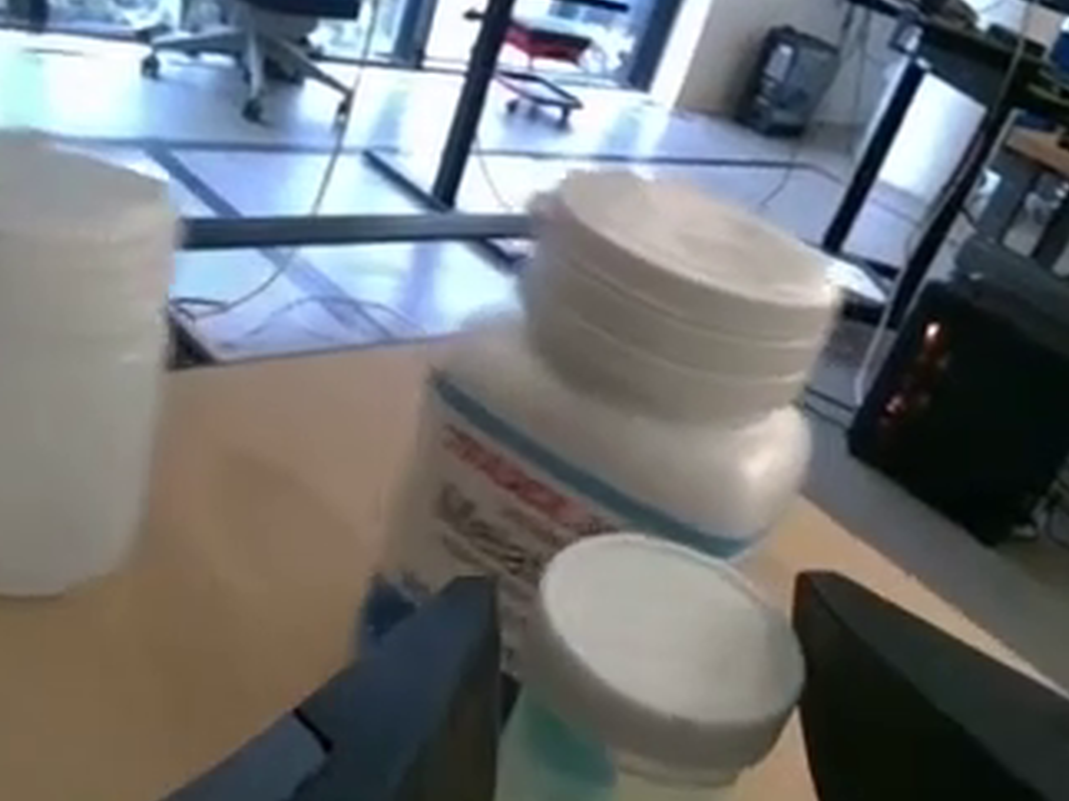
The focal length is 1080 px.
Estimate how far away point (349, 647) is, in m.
0.167
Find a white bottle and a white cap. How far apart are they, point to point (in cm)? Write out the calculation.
White bottle: at (610, 415), depth ≈ 13.1 cm
White cap: at (660, 660), depth ≈ 9.2 cm
Difference in the image plane ≈ 2.2 cm
Depth difference = 13.1 − 9.2 = 3.9 cm
Distance = √(difference in the image plane² + depth difference²) = √(2.2² + 3.9²) = 4.5 cm
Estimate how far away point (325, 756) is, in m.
0.067
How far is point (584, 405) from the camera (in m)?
0.132
